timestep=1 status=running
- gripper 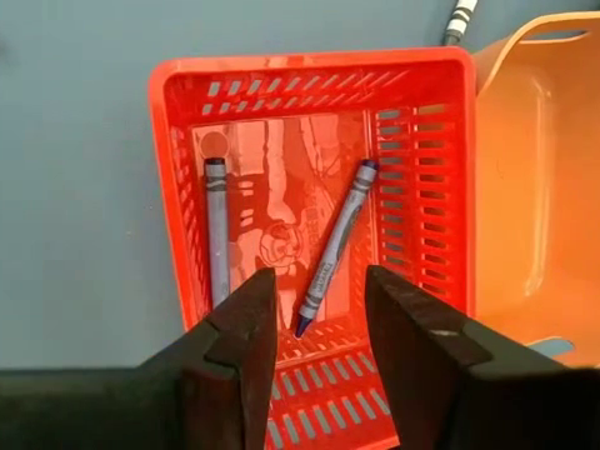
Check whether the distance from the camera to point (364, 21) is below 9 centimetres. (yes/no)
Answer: No.
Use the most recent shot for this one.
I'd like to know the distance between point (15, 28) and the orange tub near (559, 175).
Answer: Around 27.2 centimetres, point to point.
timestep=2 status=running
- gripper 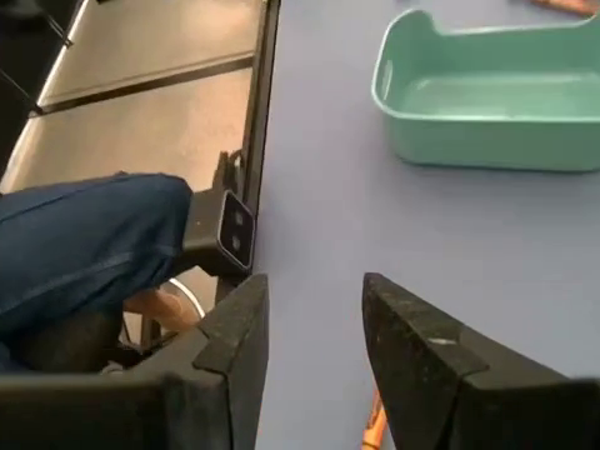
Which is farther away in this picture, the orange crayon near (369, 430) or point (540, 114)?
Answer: Point (540, 114), by depth.
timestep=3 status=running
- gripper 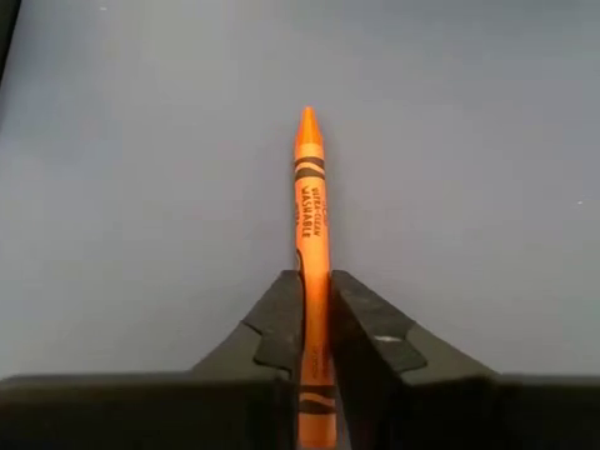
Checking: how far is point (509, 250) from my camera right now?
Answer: 11.5 centimetres.
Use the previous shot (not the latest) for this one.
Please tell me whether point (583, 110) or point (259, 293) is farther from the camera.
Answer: Point (583, 110) is farther.
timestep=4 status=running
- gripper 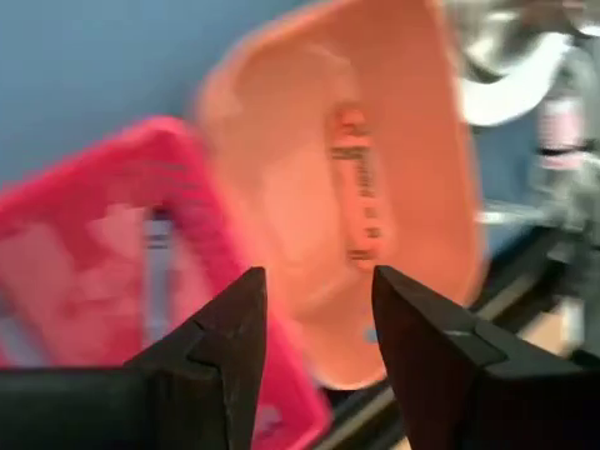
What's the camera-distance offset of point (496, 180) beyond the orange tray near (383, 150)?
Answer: 6.6 centimetres behind.
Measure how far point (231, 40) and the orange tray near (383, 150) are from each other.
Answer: Straight line: 9.5 centimetres.
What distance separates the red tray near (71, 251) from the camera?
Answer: It's 16.2 centimetres away.
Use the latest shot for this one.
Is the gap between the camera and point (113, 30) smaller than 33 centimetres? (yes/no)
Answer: Yes.
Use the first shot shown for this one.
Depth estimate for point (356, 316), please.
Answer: Roughly 21.6 centimetres from the viewpoint.
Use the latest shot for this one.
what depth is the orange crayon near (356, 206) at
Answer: It's 23.0 centimetres away.
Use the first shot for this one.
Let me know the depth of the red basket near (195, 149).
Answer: Somewhere near 17.4 centimetres.
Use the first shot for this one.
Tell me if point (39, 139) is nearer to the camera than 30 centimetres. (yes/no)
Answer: Yes.
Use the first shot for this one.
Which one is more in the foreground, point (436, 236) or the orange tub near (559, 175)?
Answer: Point (436, 236) is closest.
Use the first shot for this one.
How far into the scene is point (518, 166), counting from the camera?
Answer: About 23.3 centimetres from the camera.
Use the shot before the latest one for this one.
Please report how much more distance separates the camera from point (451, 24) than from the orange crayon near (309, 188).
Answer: That's about 3.0 centimetres.
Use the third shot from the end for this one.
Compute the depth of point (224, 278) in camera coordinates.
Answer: Looks like 27.6 centimetres.
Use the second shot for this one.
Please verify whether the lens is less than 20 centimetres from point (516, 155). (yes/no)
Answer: No.
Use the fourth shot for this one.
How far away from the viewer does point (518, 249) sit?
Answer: Looks like 32.1 centimetres.
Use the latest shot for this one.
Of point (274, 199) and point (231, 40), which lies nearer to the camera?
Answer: Should be point (231, 40).
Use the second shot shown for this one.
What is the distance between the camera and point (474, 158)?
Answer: I'd say 25.8 centimetres.
